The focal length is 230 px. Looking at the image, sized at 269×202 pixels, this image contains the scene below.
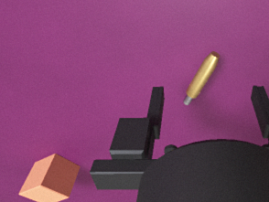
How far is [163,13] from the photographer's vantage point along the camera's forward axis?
12.6cm

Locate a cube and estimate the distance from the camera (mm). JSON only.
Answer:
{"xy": [50, 180], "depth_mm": 247}

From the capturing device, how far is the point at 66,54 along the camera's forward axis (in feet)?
0.531

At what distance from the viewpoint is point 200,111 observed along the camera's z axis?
18.4 centimetres

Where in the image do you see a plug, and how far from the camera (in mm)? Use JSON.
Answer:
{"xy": [201, 77], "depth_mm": 146}

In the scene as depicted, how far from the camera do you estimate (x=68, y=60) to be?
16.6cm
